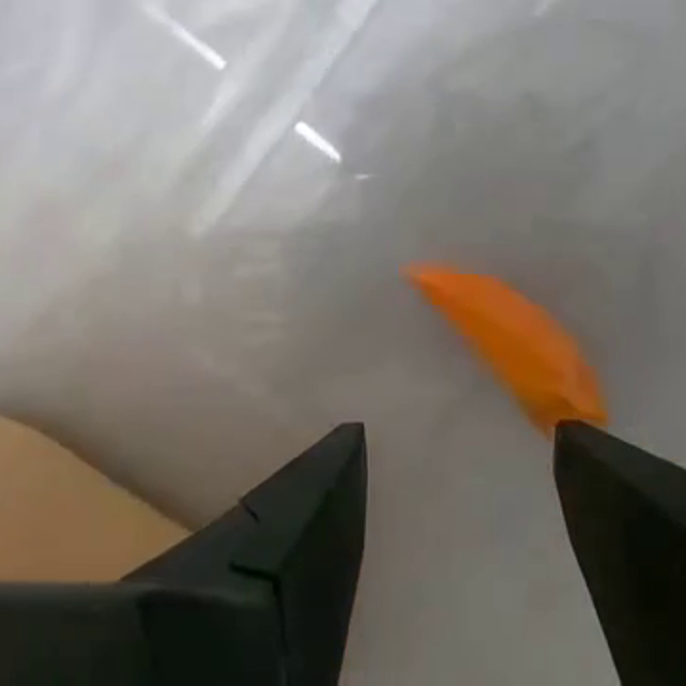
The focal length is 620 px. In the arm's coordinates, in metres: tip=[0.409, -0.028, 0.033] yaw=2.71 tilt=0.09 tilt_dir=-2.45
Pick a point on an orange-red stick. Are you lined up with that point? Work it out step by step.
Orange-red stick: at (511, 343)
Spot straight below the gripper: (438, 392)
Gap right in the picture ~ 0.015 m
Gap up in the picture ~ 0.013 m
Picture right, in the arm's axes = (cos(yaw), sin(yaw)) = (cos(2.71), sin(2.71)) = (-0.908, 0.418)
Picture up, in the arm's axes = (-sin(yaw), cos(yaw)) = (-0.418, -0.908)
Move = gap right * picture right + gap up * picture up = 0.015 * (-0.908, 0.418) + 0.013 * (-0.418, -0.908) = (-0.019, -0.006) m
Goal = tip + move = (0.409, -0.028) + (-0.019, -0.006) = (0.390, -0.034) m
Distance to move = sqrt((-0.019)**2 + (-0.006)**2) = 0.01992 m
Lined up (within 0.02 m)? 0.01992 < 0.02, so yes
